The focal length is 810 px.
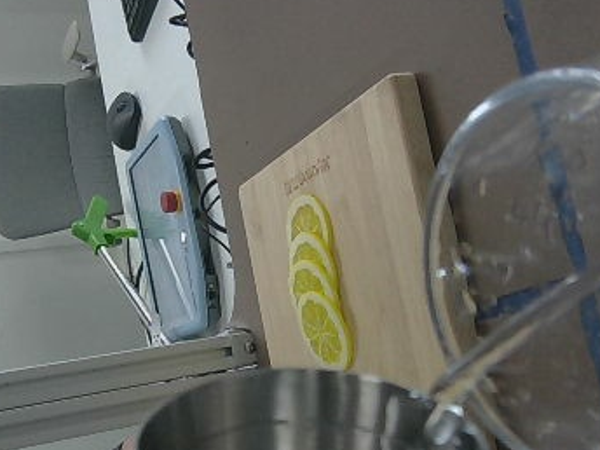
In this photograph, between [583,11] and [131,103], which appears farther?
[131,103]

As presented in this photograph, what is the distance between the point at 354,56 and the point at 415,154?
10.2cm

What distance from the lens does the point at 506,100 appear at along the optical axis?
0.622 ft

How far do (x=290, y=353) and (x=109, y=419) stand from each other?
0.522ft

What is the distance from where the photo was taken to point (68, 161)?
7.488 feet

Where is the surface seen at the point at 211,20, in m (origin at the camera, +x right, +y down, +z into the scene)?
(-0.080, -0.184, 0.737)

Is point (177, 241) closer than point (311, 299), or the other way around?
point (311, 299)

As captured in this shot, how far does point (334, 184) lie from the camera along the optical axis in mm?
539

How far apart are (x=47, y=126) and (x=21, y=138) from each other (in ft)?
0.27

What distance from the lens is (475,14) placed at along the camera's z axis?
0.43 metres

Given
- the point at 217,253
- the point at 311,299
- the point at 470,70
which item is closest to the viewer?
the point at 470,70

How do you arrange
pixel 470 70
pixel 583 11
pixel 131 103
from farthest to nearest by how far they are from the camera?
pixel 131 103 > pixel 470 70 > pixel 583 11

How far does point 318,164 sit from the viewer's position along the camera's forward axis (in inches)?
21.84

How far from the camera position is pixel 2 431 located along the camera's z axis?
602 mm

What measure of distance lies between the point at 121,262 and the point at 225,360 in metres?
0.72

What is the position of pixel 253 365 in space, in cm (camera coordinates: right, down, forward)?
(-4.0, 12.2, 69.8)

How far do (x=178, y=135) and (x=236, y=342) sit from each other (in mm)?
467

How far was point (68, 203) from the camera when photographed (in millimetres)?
2250

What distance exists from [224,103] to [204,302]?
1.244 feet

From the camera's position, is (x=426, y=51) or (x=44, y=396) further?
(x=44, y=396)

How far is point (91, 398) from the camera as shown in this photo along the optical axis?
634 mm

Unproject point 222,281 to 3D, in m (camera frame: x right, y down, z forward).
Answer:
(-0.098, 0.072, 1.022)

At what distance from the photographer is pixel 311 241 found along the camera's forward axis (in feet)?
1.82
